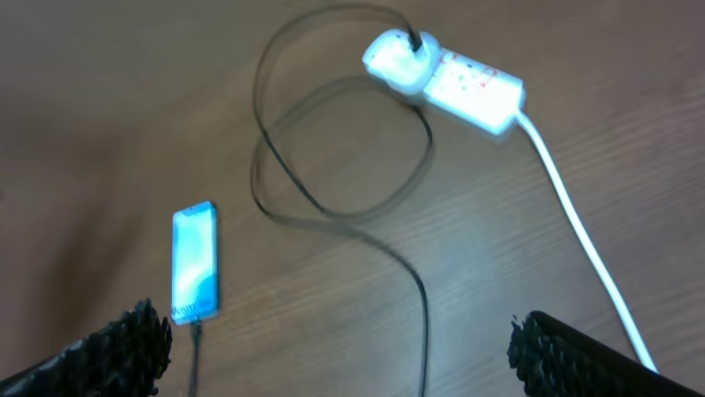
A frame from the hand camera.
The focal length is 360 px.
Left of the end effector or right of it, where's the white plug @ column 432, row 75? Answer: right
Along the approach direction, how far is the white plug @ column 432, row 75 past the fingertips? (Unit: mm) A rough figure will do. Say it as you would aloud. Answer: three hundred seventy-six millimetres
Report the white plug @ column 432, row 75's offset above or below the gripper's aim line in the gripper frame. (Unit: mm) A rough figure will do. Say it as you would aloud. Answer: twenty-six millimetres up
